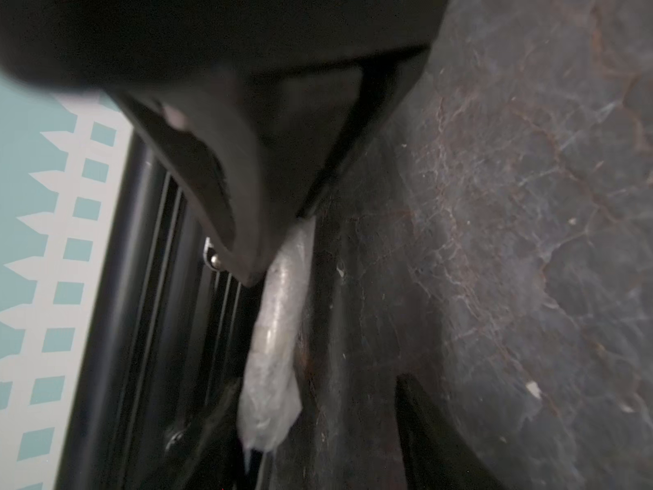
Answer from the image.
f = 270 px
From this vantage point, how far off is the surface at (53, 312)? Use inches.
The surface at (53, 312) sits about 14.9 in away.
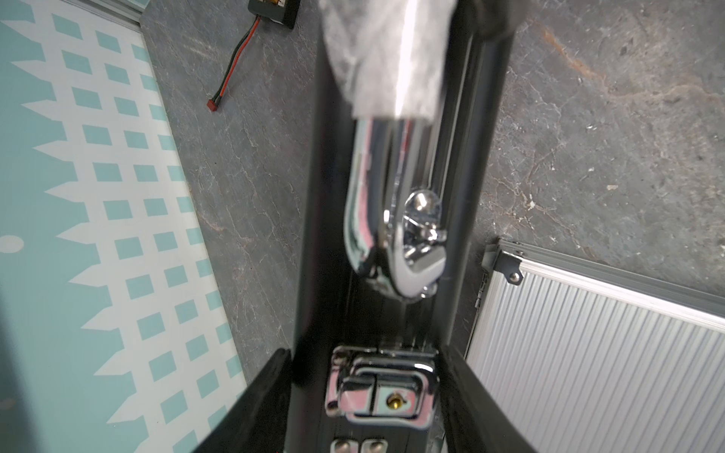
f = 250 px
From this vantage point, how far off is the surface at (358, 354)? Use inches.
The surface at (358, 354) sits about 3.2 in away.
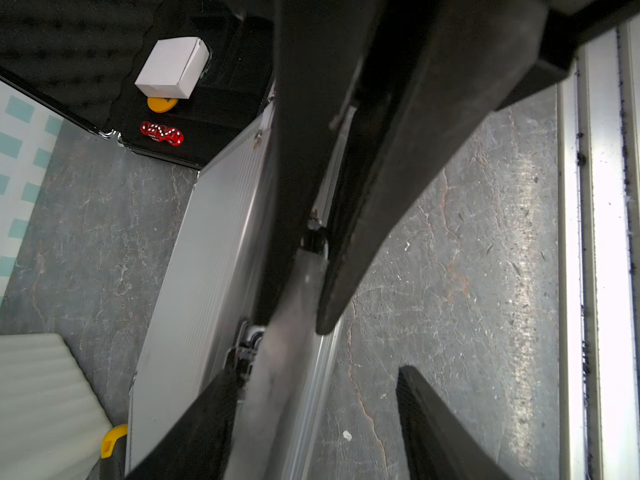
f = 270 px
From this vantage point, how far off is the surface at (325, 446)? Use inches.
The surface at (325, 446) sits about 9.4 in away.
